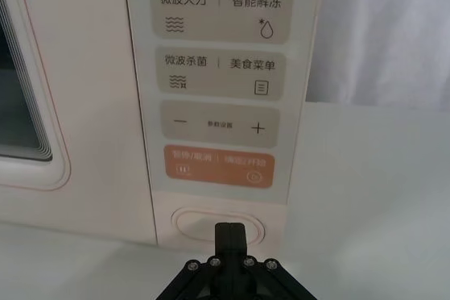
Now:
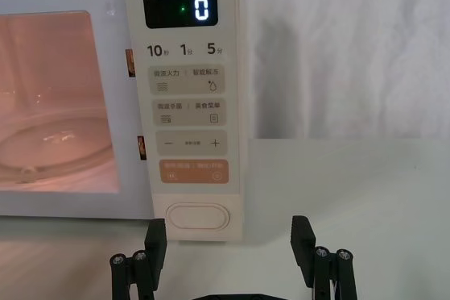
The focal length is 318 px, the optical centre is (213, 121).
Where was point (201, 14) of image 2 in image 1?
out of view
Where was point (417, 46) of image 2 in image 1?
out of view
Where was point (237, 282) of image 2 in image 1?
out of view
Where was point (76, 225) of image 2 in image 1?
hidden
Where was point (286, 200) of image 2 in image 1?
[333, 194]
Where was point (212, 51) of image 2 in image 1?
out of view
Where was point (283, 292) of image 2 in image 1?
out of view
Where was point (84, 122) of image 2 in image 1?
hidden
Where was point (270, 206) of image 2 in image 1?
[312, 202]
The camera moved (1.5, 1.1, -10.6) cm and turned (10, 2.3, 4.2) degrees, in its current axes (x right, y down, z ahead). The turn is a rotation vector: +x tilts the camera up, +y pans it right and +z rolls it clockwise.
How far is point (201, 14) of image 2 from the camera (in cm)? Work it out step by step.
Same point in image 1: out of view, so can't triangulate
Estimated depth: about 22.5 cm
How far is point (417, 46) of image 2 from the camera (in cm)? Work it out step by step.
Same point in image 1: out of view, so can't triangulate
Estimated depth: about 54.1 cm
